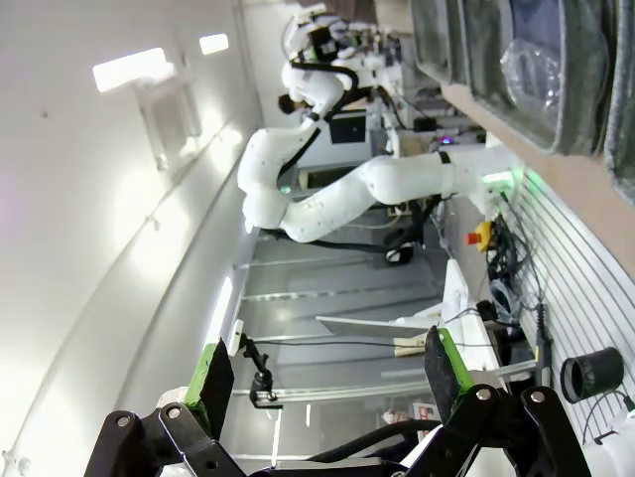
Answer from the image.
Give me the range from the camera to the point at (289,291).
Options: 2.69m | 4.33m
4.33m
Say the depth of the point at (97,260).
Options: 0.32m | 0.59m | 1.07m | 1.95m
1.95m
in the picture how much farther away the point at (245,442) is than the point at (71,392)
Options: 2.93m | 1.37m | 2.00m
1.37m
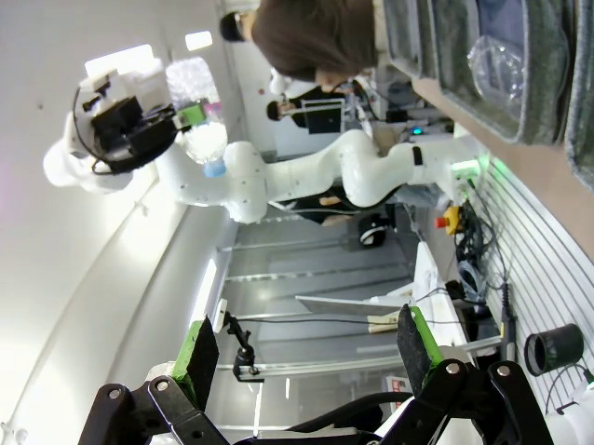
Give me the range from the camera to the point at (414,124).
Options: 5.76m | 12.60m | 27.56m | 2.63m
2.63m
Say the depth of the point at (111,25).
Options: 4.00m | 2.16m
2.16m
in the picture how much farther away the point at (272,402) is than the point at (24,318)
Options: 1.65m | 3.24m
1.65m
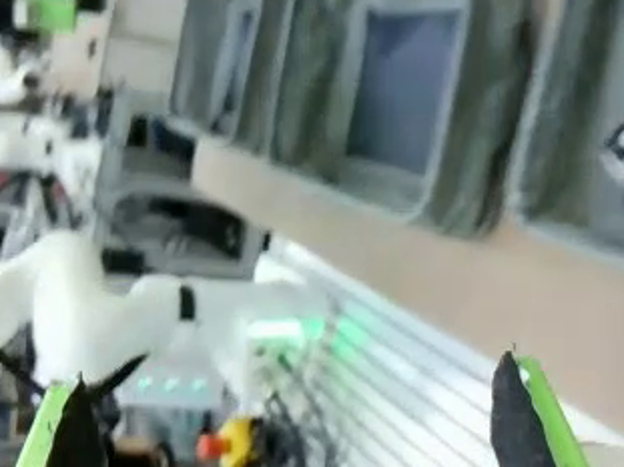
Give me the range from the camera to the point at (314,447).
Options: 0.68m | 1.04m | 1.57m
1.04m
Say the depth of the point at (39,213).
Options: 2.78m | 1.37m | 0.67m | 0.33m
2.78m
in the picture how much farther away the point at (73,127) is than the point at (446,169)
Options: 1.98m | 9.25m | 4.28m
1.98m
